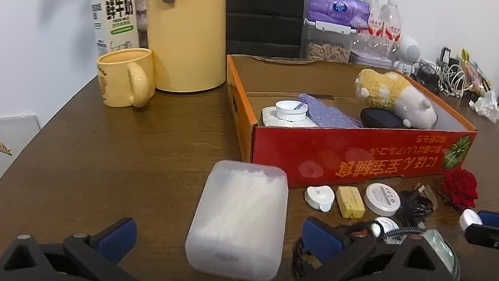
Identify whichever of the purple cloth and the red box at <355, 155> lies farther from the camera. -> The purple cloth.
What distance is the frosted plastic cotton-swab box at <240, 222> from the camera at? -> 167 millimeters.
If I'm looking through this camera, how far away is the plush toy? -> 314 millimeters.
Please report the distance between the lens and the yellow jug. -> 361 millimeters.
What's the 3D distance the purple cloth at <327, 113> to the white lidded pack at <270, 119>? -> 80 millimeters.
